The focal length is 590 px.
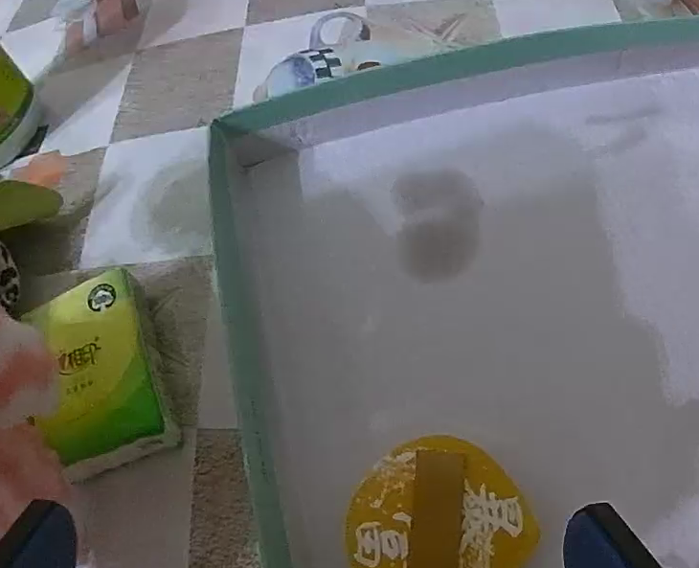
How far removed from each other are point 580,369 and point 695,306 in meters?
0.050

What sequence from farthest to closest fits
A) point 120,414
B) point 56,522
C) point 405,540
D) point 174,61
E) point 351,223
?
point 174,61
point 351,223
point 120,414
point 405,540
point 56,522

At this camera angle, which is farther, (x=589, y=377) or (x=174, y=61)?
(x=174, y=61)

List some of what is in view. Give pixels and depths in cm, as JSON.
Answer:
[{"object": "shallow teal-rimmed tray", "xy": [243, 348], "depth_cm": 17.4}, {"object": "green tissue pack", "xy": [104, 372], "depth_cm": 17.7}]

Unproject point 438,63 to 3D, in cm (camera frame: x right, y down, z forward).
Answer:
(3.4, -8.2, 20.7)

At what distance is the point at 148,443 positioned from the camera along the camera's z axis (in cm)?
17.4

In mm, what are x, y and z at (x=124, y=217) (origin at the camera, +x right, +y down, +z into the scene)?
(-94, -29, 234)

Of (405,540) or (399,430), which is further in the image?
(399,430)

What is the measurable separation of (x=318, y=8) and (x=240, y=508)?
23.3 cm

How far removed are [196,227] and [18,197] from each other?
0.078m

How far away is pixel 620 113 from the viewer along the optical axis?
0.214 metres

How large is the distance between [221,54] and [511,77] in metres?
0.140

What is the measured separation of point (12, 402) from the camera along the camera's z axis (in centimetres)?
12.8

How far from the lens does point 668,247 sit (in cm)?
18.6

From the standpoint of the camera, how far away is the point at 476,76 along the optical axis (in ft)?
0.701

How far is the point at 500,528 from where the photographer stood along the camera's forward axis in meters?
0.143

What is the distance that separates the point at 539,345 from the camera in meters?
0.180

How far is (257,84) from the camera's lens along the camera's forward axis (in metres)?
0.255
